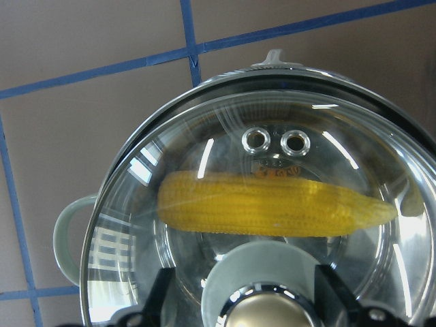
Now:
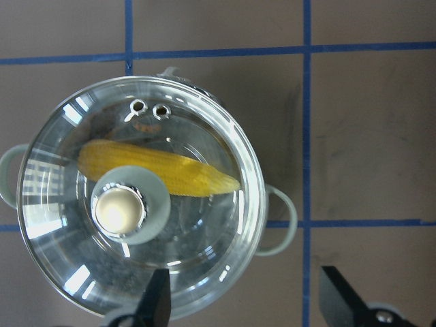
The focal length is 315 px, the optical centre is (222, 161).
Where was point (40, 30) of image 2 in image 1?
[76, 38]
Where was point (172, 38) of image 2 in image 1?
[246, 16]
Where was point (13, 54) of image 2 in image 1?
[49, 75]
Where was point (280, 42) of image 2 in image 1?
out of view
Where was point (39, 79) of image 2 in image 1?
[84, 100]
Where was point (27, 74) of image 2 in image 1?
[69, 96]
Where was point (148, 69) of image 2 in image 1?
[220, 63]
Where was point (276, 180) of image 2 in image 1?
hidden
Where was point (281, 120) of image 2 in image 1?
[420, 104]
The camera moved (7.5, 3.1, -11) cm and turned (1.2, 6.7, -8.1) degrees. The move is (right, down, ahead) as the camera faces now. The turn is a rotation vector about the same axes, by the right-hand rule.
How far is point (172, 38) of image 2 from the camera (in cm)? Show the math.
Match in image 1: (246, 16)
Lens distortion: small
With the camera's turn undone = (246, 16) rotated by (-1.2, -6.7, 8.1) degrees = (229, 27)
Disparity in x = 229 - 172 = 57 px
Pixels from centre = 229 - 222 = 7 px
Depth = (focal length · move right - pixels from centre · move ahead) / disparity = (315 · 7.5 - 7 · (-11)) / 57 = (2362.5 - (-77)) / 57 = 2439.5 / 57 = 42.8 cm
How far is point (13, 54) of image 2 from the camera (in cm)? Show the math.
Match in image 1: (49, 75)
Lens distortion: small
With the camera's turn undone = (49, 75) rotated by (-1.2, -6.7, 8.1) degrees = (14, 48)
Disparity in y = 48 - 54 = -6 px, too small to triangulate
Depth ≈ 43.9 cm
